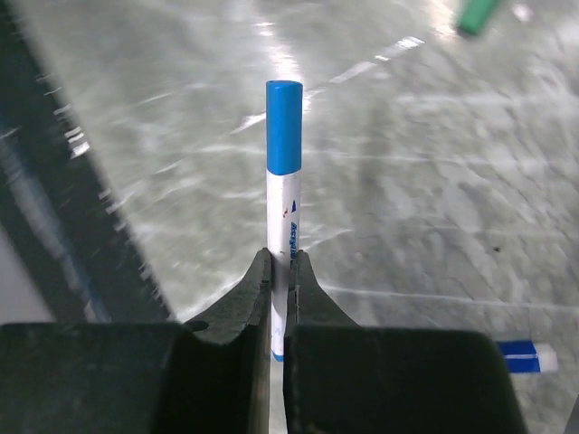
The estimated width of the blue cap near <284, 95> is 1.1 cm.
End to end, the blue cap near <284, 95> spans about 3.1 cm.
